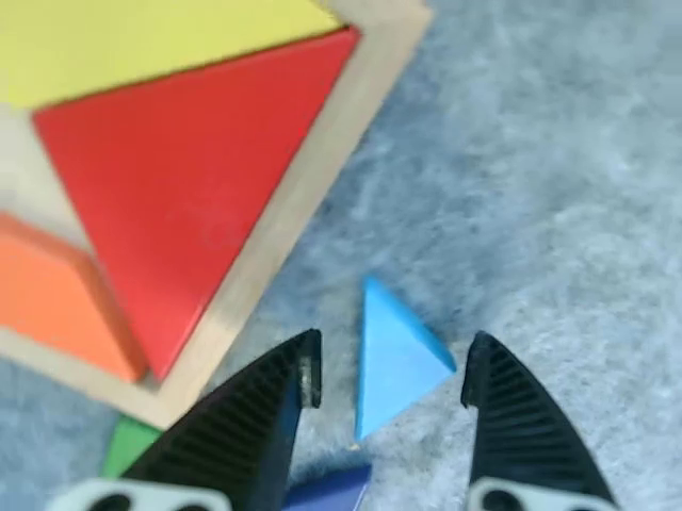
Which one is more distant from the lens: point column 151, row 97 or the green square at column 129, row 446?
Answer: green square at column 129, row 446
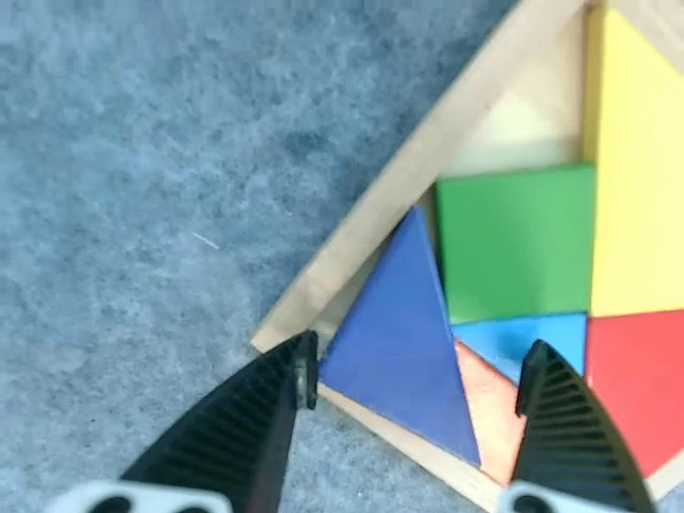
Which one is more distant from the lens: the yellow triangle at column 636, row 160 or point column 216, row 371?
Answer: point column 216, row 371
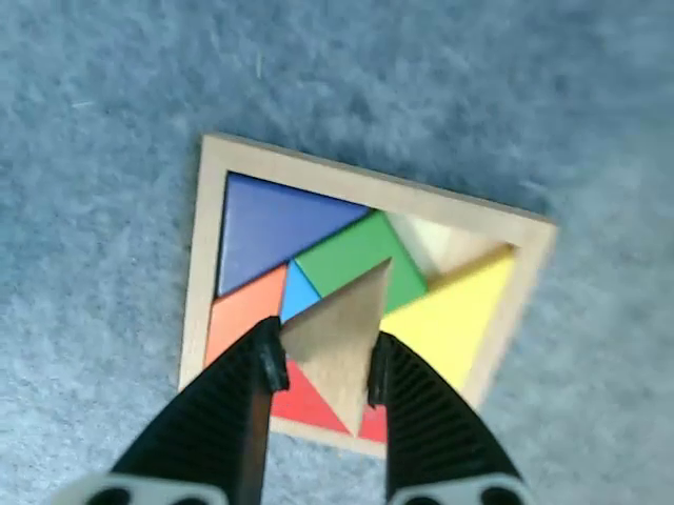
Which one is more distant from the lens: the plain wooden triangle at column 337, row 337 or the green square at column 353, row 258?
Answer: green square
